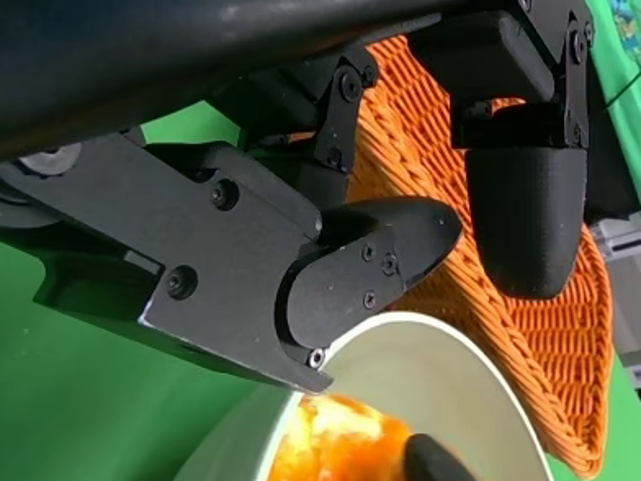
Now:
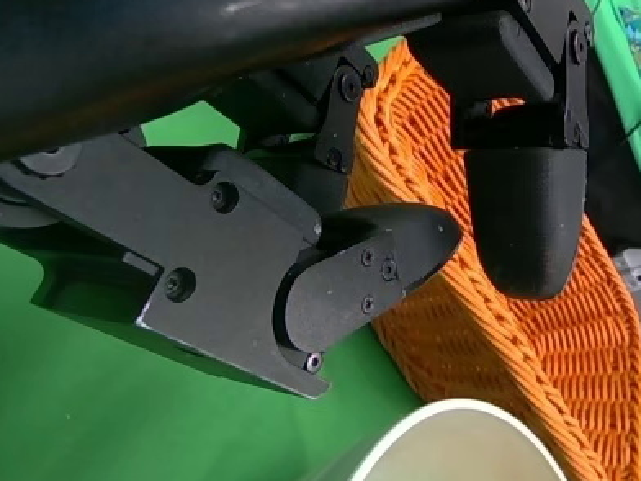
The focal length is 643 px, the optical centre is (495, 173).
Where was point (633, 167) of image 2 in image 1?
[612, 138]
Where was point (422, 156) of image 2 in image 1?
[397, 105]
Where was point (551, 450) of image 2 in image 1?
[514, 392]
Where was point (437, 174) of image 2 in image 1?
[412, 124]
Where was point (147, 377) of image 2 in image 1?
hidden
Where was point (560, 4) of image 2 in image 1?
on the gripper
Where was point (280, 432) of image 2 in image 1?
hidden
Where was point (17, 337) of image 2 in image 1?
out of view
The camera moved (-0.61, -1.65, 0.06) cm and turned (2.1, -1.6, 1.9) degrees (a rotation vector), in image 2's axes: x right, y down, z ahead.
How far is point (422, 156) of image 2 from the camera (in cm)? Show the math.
Match in image 1: (397, 105)
Lens distortion: small
Without the rotation = (397, 105) rotated by (-2.1, 1.6, -1.9) degrees = (414, 132)
Parallax in y = 132 - 156 = -24 px
Pixels from centre = 132 - 173 = -41 px
Depth = (focal length * move down - pixels from centre * move ahead) / parallax = (643 * (-1.65) - (-41) * 0.06) / (-24) = (-1060.95 - (-2.46)) / (-24) = -1058.49 / (-24) = 44.1 cm
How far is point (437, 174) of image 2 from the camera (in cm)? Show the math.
Match in image 1: (412, 124)
Lens distortion: small
Without the rotation = (412, 124) rotated by (-2.1, 1.6, -1.9) degrees = (429, 150)
Parallax in y = 150 - 174 = -24 px
Pixels from centre = 150 - 173 = -23 px
Depth = (focal length * move down - pixels from centre * move ahead) / parallax = (643 * (-1.65) - (-23) * 0.06) / (-24) = (-1060.95 - (-1.38)) / (-24) = -1059.57 / (-24) = 44.1 cm
